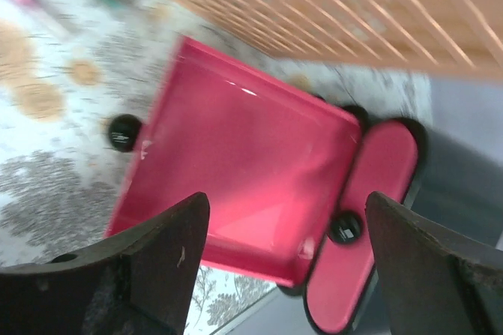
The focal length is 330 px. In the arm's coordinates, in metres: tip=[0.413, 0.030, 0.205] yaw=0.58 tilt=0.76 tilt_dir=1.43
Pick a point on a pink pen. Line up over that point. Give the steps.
Pink pen: pixel (61, 27)
Going straight down, the gripper lands at: (196, 133)
Offset right in the image ≈ -0.079 m
Offset up in the image ≈ 0.083 m
Image right, in the arm's axes = (cos(yaw), sin(yaw)) = (cos(0.58), sin(0.58)) = (0.836, 0.548)
Image up, in the arm's axes = (-sin(yaw), cos(yaw)) = (-0.548, 0.836)
Move = offset right · image right + offset up · image up = -0.079 · (0.836, 0.548) + 0.083 · (-0.548, 0.836) = (-0.112, 0.026) m
Target = tip + move = (0.413, 0.030) + (-0.112, 0.026) = (0.301, 0.056) m
Length of the move = √((-0.112)² + 0.026²) = 0.115 m
Already lined up (within 0.02 m)? 0.115 ≥ 0.02, so no
